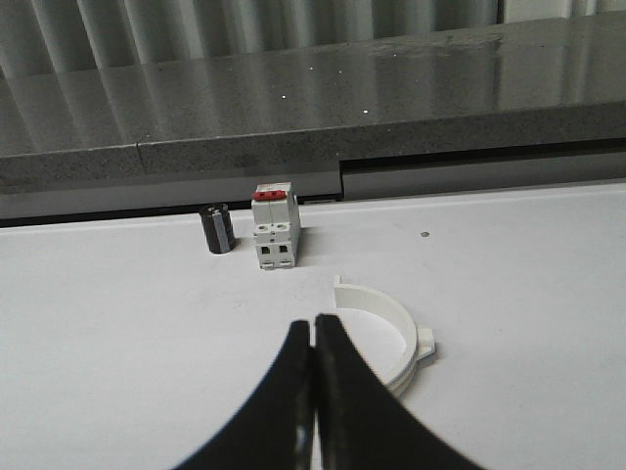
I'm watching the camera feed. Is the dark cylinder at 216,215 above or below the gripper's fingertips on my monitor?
Above.
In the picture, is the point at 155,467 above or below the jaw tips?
Below.
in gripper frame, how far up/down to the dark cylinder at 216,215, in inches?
Down: 3.7 inches.
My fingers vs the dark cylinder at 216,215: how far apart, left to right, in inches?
Left: 3.9 inches.
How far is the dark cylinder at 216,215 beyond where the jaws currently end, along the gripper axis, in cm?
36.1 centimeters.
